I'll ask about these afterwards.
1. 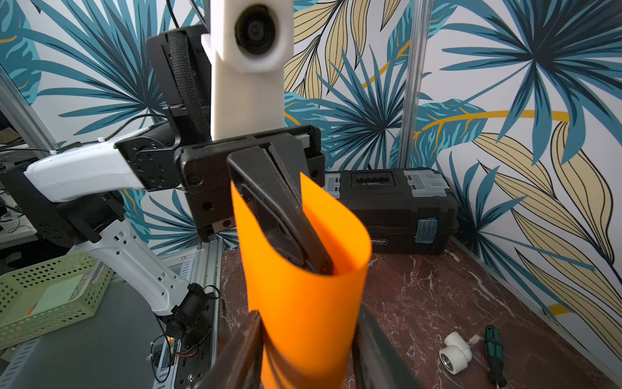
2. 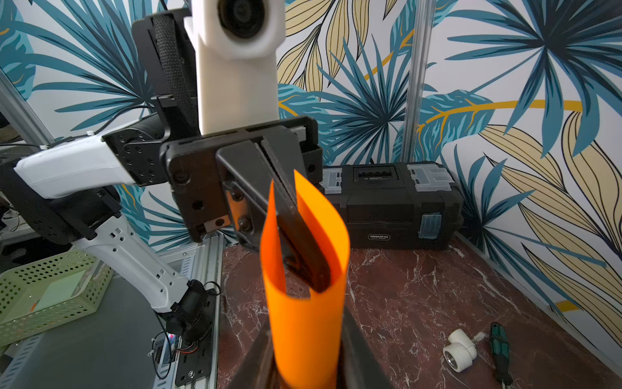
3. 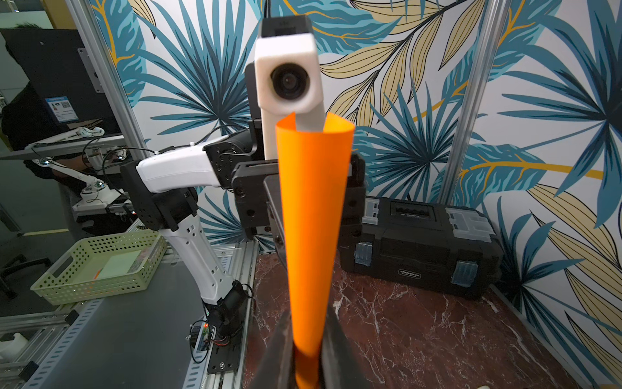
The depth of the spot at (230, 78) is 0.595 m.
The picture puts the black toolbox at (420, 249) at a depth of 0.585 m.
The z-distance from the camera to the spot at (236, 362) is 0.518 m.
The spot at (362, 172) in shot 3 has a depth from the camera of 0.170 m.
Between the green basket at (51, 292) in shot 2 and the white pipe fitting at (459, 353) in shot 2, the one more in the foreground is the white pipe fitting.
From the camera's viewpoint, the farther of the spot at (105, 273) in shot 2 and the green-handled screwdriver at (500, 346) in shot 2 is the spot at (105, 273) in shot 2.
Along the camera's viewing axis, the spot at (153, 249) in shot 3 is 0.745 m out.
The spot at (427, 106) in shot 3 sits 0.680 m from the camera.
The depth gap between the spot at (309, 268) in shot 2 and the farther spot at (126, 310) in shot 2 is 0.517 m.
